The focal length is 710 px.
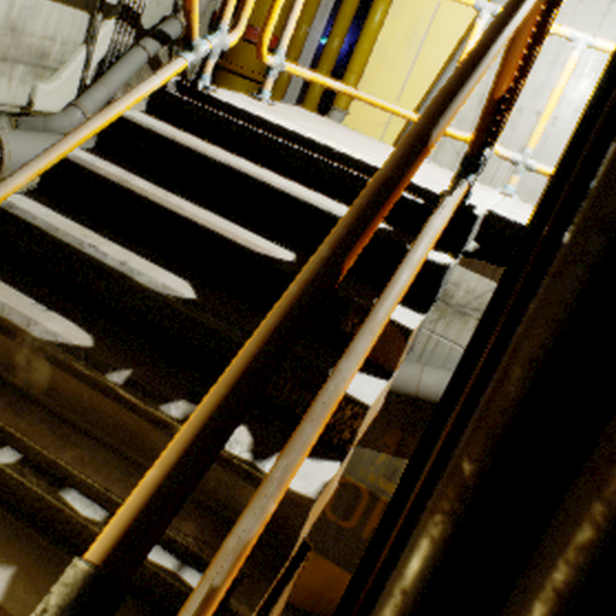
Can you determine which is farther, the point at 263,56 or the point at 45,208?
the point at 263,56

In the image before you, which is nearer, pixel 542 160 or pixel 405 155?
pixel 405 155

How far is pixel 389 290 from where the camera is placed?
280cm

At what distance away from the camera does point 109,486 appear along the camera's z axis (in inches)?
97.1

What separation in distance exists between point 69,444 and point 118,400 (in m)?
0.23

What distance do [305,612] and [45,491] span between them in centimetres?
924

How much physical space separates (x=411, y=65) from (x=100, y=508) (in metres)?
8.47

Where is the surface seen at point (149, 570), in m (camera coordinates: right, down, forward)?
(-0.51, 0.83, 2.32)

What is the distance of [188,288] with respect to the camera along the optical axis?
10.2 ft

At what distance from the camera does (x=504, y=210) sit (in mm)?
4294

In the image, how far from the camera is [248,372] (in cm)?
130

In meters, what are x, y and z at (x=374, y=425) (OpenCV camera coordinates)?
(0.96, 1.70, 10.76)

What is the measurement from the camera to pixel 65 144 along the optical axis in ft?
10.6

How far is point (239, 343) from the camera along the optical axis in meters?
2.86

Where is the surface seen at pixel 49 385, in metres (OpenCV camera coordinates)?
(-1.00, 0.29, 2.72)

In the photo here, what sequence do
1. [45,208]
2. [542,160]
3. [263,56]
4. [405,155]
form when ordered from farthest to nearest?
[542,160], [263,56], [45,208], [405,155]

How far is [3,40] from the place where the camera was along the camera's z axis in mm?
6685

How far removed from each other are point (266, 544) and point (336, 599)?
31.9 ft

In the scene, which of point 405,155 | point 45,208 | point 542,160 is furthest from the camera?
point 542,160

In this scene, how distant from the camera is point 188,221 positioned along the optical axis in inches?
128

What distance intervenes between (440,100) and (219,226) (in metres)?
1.62

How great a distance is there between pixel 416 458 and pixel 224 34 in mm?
2625
